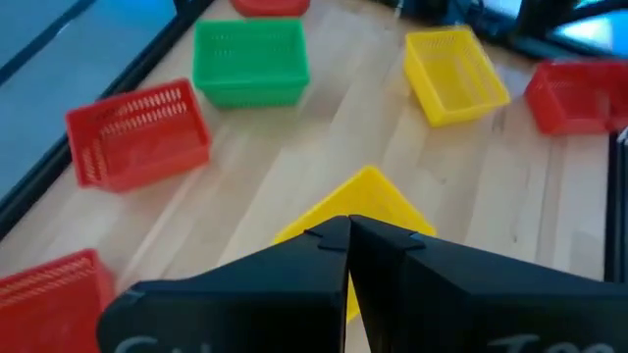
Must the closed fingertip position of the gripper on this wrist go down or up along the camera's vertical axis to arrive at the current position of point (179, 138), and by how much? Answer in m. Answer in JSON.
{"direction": "up", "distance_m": 0.077}

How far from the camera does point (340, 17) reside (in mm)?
597

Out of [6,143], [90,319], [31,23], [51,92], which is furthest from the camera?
[31,23]

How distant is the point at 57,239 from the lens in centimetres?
37.7

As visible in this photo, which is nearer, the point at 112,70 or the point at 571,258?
the point at 571,258

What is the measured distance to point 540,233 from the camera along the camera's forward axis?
447 millimetres

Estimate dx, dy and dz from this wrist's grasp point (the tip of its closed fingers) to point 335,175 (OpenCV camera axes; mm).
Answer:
(16, -25, 343)

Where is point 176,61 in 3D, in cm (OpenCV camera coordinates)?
(-22.6, -19.0, 50.8)

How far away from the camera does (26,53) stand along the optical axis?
1.556m

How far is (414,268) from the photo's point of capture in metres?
0.062

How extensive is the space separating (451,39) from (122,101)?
0.515 m

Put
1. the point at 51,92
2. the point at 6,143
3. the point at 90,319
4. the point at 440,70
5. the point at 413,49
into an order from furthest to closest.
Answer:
the point at 51,92
the point at 6,143
the point at 440,70
the point at 413,49
the point at 90,319

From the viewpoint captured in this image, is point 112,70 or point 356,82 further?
point 112,70

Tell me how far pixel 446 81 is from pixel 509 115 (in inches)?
4.71

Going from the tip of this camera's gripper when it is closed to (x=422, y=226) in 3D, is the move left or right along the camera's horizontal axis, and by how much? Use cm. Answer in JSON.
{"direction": "right", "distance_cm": 11.3}

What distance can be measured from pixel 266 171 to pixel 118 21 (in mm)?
1851

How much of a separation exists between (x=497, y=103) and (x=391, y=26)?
0.256m

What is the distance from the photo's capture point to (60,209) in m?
0.392

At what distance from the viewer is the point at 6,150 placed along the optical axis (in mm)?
1322

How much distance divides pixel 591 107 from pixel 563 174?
0.154 m

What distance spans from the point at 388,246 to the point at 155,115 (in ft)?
1.496

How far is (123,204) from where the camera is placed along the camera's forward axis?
403 millimetres

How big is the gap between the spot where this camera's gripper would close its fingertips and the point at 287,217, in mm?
315

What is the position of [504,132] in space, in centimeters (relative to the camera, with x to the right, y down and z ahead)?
(30.9, -7.7, 51.9)

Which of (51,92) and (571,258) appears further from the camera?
(51,92)

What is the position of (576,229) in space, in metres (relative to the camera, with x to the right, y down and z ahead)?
(0.377, 0.073, 0.457)

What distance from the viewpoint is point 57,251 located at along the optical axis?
14.64 inches
